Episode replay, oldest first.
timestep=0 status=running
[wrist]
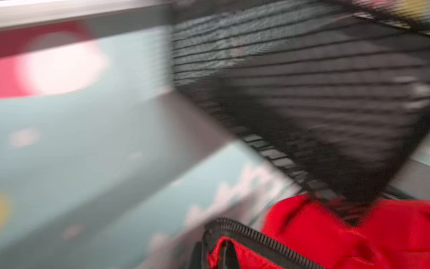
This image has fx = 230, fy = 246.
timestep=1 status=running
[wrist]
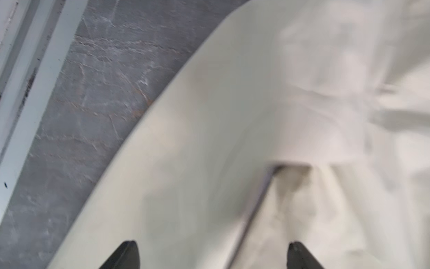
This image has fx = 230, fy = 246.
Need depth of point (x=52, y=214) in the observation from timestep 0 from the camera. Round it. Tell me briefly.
Roughly 19 centimeters.

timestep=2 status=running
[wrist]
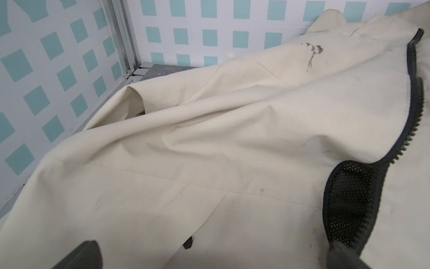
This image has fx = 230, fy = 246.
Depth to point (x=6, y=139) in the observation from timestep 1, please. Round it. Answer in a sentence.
Point (x=6, y=139) in the observation from timestep 1 sits about 22 centimeters away.

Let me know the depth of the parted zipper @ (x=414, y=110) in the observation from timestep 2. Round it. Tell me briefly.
About 16 centimeters.

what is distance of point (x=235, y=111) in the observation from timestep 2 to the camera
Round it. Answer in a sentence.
Point (x=235, y=111) in the observation from timestep 2 sits about 17 centimeters away.

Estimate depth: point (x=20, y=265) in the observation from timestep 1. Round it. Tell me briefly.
About 21 centimeters from the camera.

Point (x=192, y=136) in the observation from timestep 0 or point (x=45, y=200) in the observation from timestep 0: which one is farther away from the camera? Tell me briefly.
point (x=192, y=136) in the observation from timestep 0

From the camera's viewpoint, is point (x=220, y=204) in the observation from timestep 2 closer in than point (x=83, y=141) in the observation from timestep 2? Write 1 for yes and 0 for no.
0

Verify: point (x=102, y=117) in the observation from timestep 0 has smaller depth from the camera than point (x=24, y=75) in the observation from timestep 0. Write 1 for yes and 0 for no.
0

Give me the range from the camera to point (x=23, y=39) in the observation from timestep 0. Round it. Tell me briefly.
Close to 14 centimeters.

